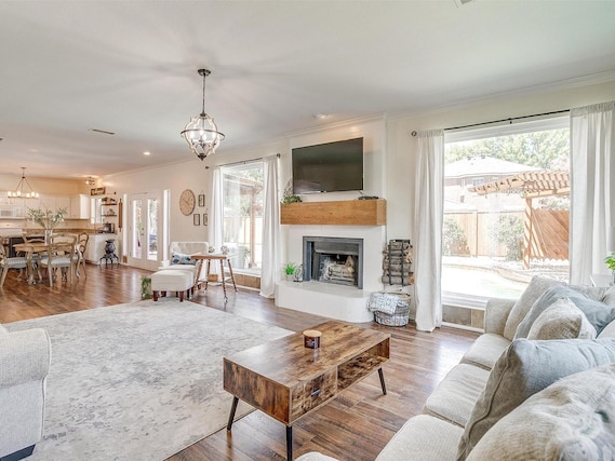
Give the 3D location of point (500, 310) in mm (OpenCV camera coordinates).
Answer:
(1428, 592, 2599)

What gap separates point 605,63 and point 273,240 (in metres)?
4.49

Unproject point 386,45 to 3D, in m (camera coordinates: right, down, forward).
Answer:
(0.64, -1.50, 2.81)

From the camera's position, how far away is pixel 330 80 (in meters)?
3.47

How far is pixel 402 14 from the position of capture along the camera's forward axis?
239 centimetres

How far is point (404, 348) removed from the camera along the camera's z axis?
3.59m

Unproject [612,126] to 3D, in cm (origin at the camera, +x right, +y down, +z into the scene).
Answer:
(284, -97, 332)

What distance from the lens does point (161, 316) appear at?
4.48 meters

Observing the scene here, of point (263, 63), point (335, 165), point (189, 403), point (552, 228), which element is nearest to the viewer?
point (189, 403)

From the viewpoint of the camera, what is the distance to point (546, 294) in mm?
1978

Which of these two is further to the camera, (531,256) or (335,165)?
(335,165)

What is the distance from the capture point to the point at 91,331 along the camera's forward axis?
3.83m

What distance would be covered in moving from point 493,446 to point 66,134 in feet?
22.1

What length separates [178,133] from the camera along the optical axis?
5.42 metres

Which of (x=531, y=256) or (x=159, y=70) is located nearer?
(x=159, y=70)

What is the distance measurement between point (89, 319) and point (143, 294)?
1.12 metres

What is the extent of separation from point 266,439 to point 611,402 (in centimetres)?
182

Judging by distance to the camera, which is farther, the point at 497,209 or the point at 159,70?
the point at 497,209

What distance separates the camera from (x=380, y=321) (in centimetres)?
439

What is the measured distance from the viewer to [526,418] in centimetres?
71

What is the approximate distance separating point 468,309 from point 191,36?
408 cm

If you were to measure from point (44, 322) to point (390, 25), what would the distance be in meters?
4.94

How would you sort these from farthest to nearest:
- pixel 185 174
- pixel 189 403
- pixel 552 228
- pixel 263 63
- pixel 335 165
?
pixel 185 174
pixel 335 165
pixel 552 228
pixel 263 63
pixel 189 403
